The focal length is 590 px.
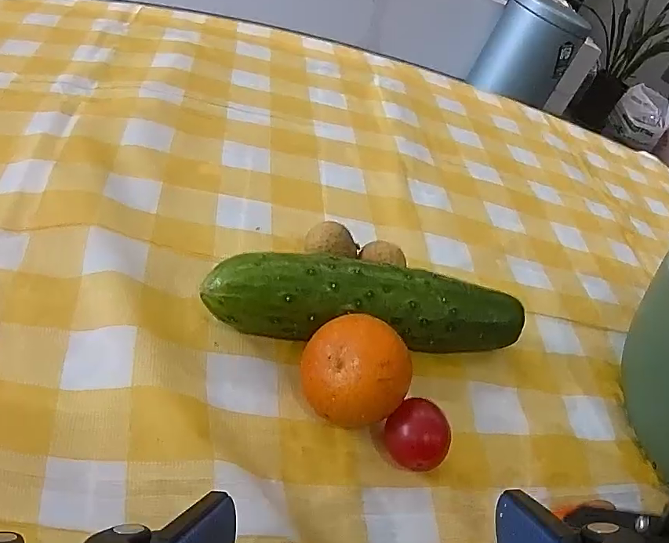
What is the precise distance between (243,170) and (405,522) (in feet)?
0.710

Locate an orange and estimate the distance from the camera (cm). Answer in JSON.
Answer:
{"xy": [355, 371], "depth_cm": 21.3}

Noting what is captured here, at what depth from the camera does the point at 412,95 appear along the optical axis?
498 mm

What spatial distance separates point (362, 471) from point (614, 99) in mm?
2057

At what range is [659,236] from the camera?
0.493 m

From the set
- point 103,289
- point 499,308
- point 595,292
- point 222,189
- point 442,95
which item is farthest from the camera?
point 442,95

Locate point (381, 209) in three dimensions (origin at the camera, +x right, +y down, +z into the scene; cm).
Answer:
(2.8, -3.8, 35.1)

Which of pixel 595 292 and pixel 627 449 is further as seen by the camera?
pixel 595 292

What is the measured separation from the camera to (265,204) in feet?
1.049

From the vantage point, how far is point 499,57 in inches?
60.46

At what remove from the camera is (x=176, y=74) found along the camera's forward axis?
0.394 m

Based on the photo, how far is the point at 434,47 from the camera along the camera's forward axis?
65.79 inches

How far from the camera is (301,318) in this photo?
0.236 m

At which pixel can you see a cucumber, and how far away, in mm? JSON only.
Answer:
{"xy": [362, 302], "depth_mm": 243}

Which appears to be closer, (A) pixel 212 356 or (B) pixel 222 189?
(A) pixel 212 356

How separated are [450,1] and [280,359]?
5.263 ft

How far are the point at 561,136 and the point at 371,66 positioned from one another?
212 mm

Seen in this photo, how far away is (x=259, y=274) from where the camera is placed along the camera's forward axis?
0.230 meters

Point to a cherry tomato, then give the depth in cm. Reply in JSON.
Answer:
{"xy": [417, 432], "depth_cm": 21.7}

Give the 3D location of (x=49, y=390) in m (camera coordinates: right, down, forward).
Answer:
(-0.107, 0.041, 0.197)
